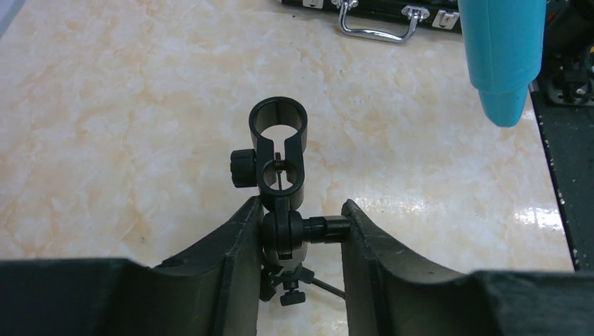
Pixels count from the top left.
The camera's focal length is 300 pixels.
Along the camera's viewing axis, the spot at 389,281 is 61 mm out.
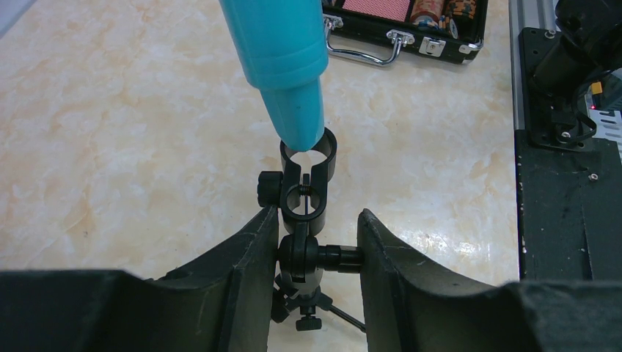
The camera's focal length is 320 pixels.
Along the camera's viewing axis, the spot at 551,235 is 326 mm out.
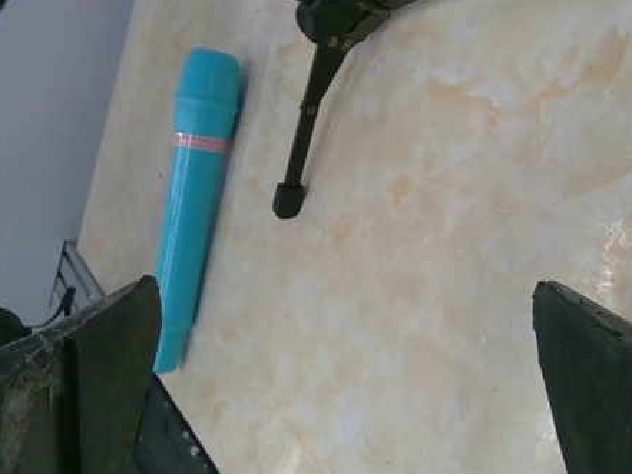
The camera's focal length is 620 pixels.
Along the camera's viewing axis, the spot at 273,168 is 402 mm out.
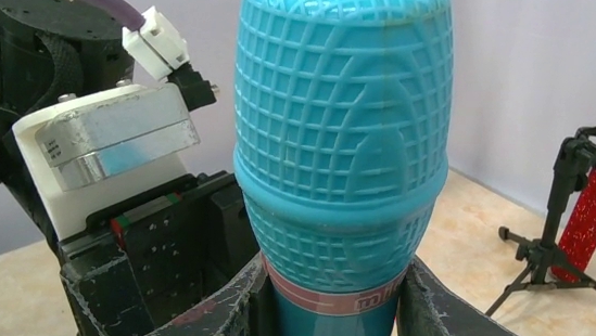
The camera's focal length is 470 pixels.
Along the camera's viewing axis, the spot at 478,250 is 587 mm out.
